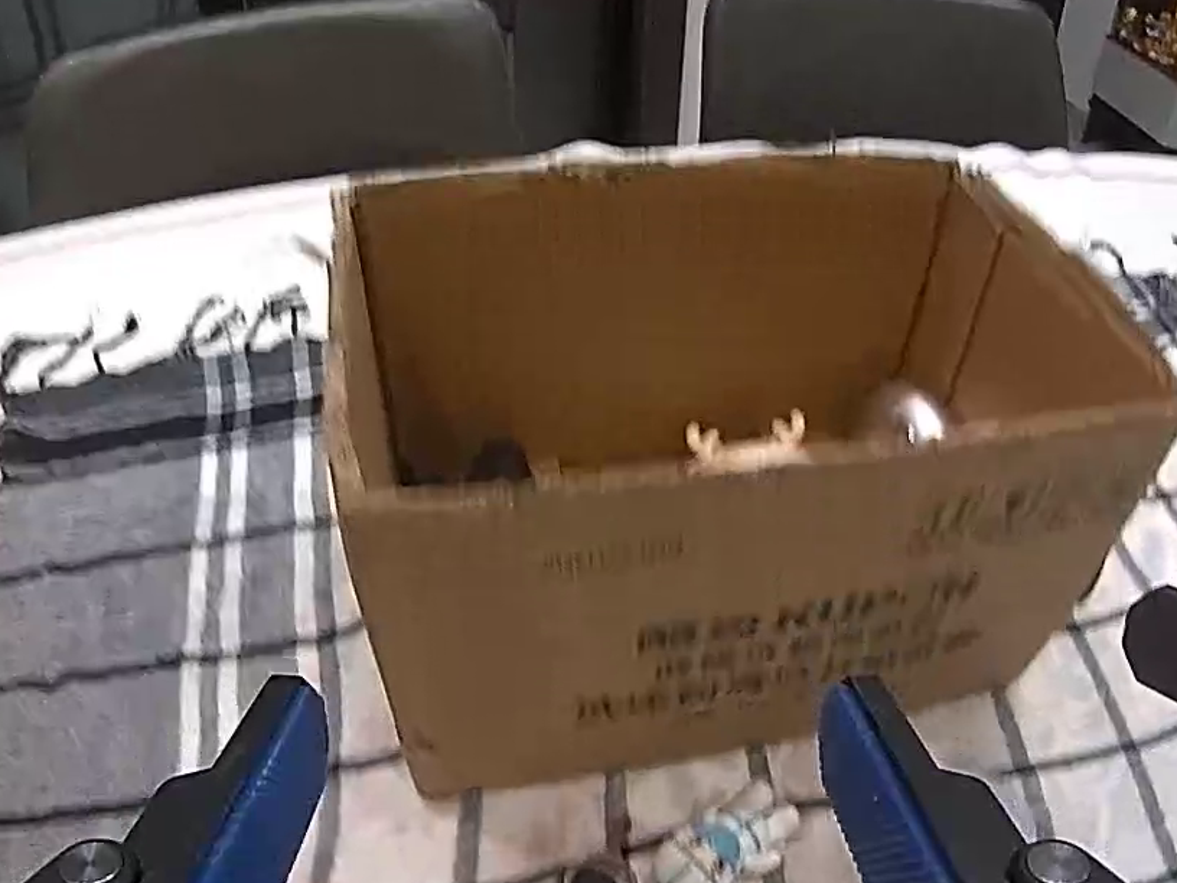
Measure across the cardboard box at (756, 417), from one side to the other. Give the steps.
Physical size ≈ 20.6 cm
Edge pixels: (714, 145), (806, 733)
Size in the image = √((806 − 714)² + (733 − 145)²) = 595 px
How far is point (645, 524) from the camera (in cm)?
19.3
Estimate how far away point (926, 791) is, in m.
0.087
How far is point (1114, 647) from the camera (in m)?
0.324
